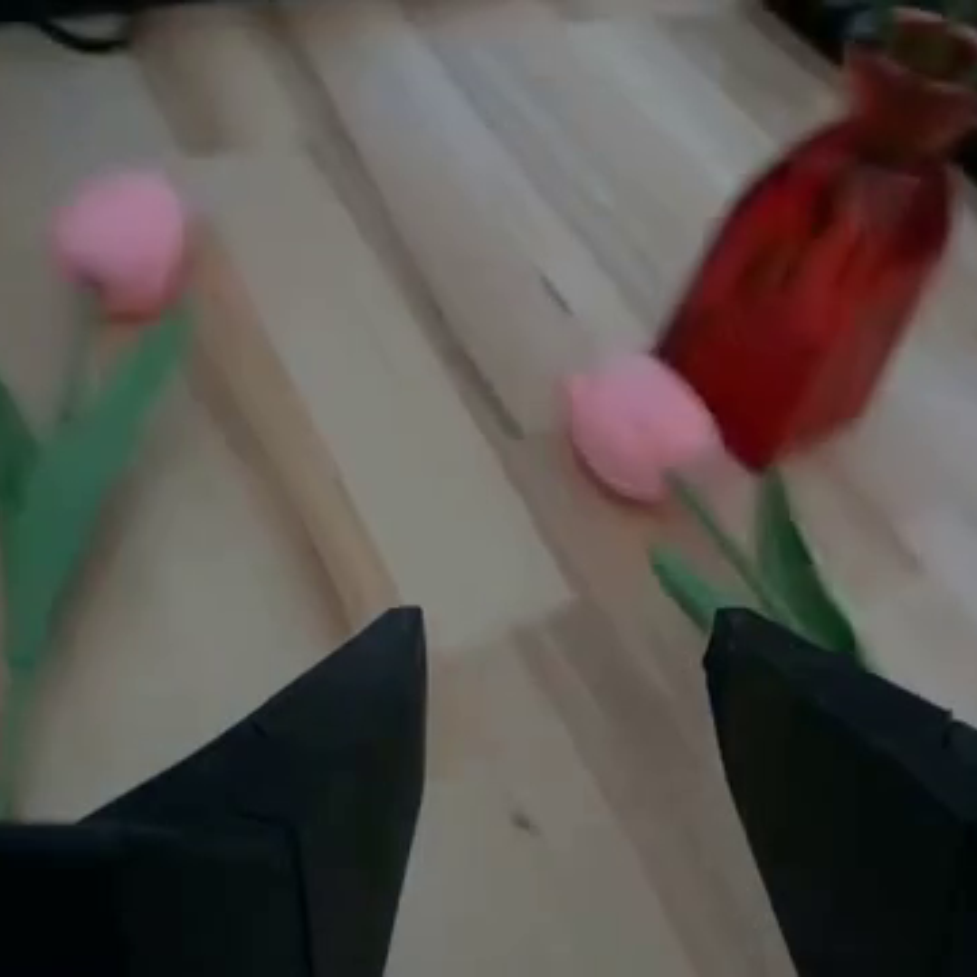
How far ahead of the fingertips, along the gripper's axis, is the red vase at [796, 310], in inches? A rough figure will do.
5 in or so.

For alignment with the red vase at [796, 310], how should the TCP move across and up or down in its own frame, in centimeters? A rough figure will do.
Move the gripper 7 cm to the right and 2 cm up.

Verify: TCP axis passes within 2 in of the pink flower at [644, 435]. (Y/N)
Y

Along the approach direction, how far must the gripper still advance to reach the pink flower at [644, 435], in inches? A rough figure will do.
5 in.

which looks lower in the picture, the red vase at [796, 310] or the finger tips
The finger tips are lower in the picture.

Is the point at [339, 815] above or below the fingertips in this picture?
The point at [339, 815] appears below the fingertips in the picture.

